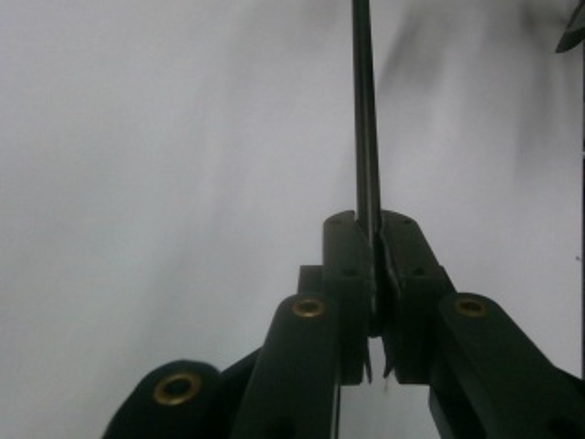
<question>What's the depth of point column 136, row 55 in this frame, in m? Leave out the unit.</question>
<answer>0.234</answer>
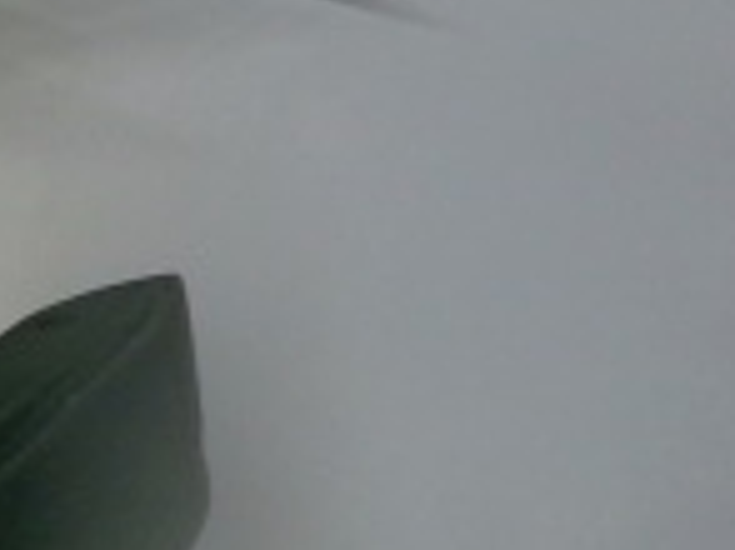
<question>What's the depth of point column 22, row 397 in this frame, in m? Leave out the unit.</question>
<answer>0.075</answer>
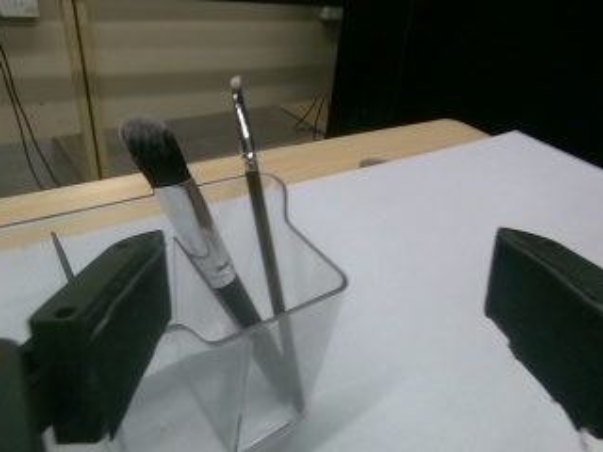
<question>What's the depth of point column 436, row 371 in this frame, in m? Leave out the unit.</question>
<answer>0.228</answer>
